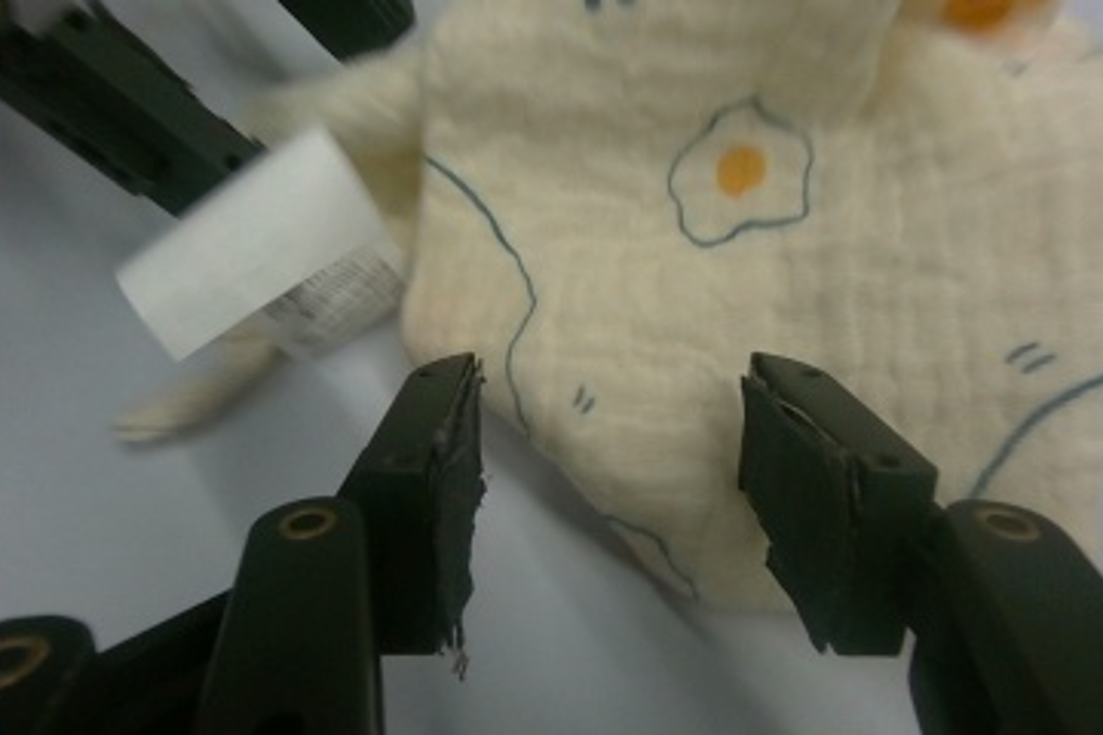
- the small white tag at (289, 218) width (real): 2 centimetres
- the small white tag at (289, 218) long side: 4 centimetres
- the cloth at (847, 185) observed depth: 12 centimetres
